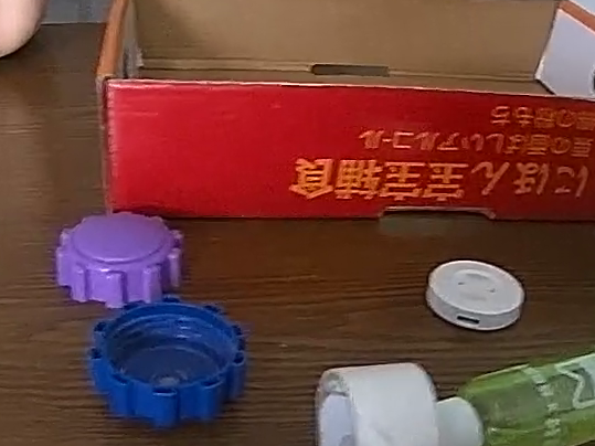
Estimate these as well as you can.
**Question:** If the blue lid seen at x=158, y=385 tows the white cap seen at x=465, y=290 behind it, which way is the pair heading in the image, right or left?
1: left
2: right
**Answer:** 1: left

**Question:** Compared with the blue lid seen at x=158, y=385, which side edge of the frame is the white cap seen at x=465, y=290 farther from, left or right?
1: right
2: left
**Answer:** 2: left

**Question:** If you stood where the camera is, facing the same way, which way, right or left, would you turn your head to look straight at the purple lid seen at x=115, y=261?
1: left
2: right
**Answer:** 1: left

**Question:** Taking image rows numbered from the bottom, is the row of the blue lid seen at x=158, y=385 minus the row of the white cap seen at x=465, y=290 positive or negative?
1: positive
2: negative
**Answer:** 2: negative

